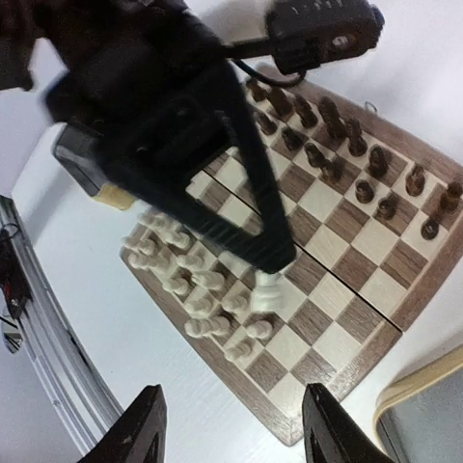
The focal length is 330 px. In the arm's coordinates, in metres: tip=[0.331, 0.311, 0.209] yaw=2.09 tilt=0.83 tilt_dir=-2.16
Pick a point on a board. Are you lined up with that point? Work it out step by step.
Board: at (359, 318)
Spot straight below the gripper: (334, 346)
Error right in the image ≈ 0.022 m
Error up in the image ≈ 0.022 m
Image right, in the arm's axes = (cos(yaw), sin(yaw)) = (cos(2.09), sin(2.09)) = (-0.496, 0.868)
Image up, in the arm's axes = (-sin(yaw), cos(yaw)) = (-0.868, -0.496)
Move = error right × image right + error up × image up = 0.022 × (-0.496, 0.868) + 0.022 × (-0.868, -0.496) = (-0.030, 0.008) m
Goal = tip + move = (0.331, 0.311) + (-0.030, 0.008) = (0.301, 0.319) m
Distance to move = √((-0.030)² + 0.008²) = 0.031 m
Lined up (within 0.02 m)? 0.031 ≥ 0.02, so no
